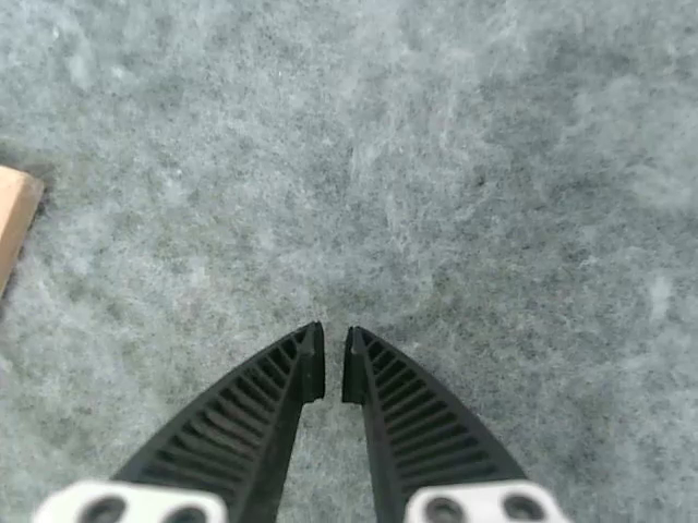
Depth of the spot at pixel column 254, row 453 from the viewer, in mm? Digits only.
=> 87
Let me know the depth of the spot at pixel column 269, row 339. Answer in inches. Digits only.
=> 6
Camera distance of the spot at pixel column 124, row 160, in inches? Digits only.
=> 6
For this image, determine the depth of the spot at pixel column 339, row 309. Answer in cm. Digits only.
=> 14
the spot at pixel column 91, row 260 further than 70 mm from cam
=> Yes
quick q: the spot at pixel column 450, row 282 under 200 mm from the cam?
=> Yes
